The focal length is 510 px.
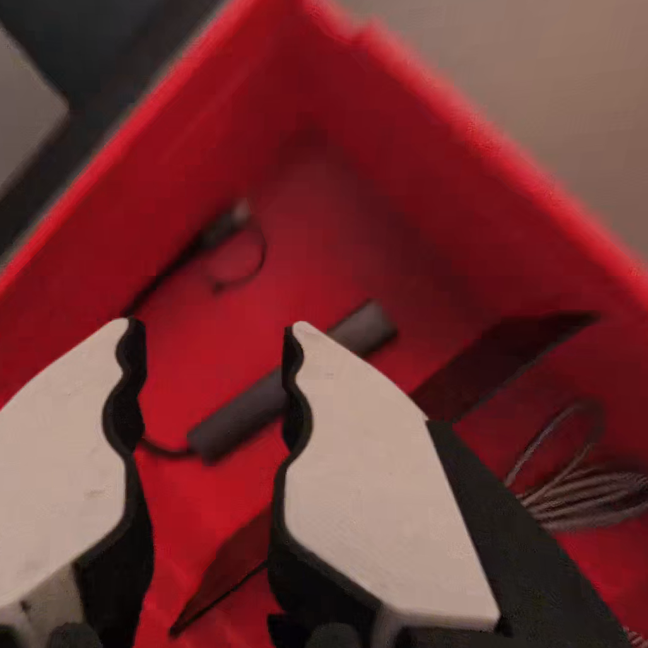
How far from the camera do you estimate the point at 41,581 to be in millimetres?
57

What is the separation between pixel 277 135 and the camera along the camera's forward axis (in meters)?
0.240

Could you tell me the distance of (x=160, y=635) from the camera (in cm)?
19.2

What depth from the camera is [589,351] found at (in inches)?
8.35

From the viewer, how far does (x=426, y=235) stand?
25.5 centimetres

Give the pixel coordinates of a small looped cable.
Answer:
(233,254)

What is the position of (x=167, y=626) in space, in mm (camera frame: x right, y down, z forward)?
(-67, 129, 197)

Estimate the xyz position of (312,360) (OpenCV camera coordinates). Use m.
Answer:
(-0.004, 0.008, 0.111)

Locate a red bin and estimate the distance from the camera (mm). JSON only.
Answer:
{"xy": [200, 162], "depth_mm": 204}

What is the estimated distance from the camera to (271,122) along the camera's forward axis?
0.226 metres

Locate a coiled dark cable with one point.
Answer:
(581, 496)

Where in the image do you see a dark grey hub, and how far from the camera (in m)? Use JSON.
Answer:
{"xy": [233, 424], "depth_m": 0.257}

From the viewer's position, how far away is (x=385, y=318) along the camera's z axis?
25.2 cm

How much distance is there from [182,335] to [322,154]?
0.115 meters

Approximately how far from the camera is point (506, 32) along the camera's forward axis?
10.00 inches

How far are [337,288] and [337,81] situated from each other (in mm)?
96
